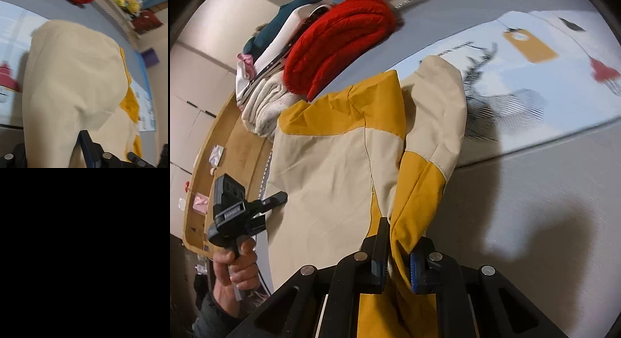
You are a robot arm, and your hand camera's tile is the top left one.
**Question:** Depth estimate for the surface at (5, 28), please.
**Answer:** 18.9 cm

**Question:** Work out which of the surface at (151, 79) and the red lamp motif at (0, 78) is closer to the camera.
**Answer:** the red lamp motif at (0, 78)

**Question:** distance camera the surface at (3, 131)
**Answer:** 12.5 cm

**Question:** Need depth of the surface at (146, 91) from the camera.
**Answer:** 92.5 cm

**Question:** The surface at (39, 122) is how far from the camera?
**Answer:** 7.2 cm

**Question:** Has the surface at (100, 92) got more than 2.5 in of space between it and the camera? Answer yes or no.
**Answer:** yes

